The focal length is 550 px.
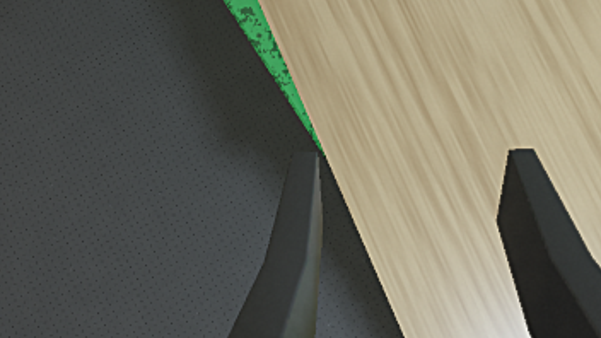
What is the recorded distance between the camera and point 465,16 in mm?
363

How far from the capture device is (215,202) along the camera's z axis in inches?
44.70

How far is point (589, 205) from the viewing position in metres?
0.347

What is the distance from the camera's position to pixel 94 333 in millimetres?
1140

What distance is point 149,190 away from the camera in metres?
1.150

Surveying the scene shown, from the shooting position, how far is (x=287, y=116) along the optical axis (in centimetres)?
113.4

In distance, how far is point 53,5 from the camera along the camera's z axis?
1198 millimetres
